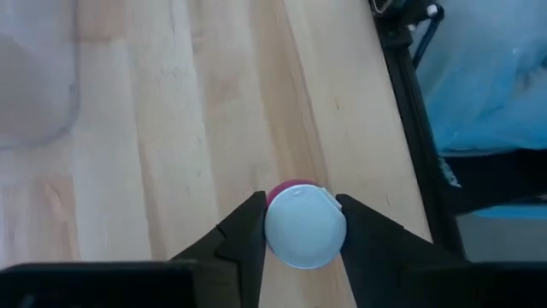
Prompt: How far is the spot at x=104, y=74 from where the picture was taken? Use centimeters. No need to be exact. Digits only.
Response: 19

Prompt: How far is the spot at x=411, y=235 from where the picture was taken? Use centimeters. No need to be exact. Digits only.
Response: 7

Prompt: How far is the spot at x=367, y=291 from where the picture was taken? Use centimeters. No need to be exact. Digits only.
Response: 8

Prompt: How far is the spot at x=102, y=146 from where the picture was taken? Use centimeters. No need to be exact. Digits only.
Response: 19

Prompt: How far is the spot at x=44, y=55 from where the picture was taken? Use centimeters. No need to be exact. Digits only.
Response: 19

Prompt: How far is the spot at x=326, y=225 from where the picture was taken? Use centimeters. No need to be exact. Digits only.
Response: 9

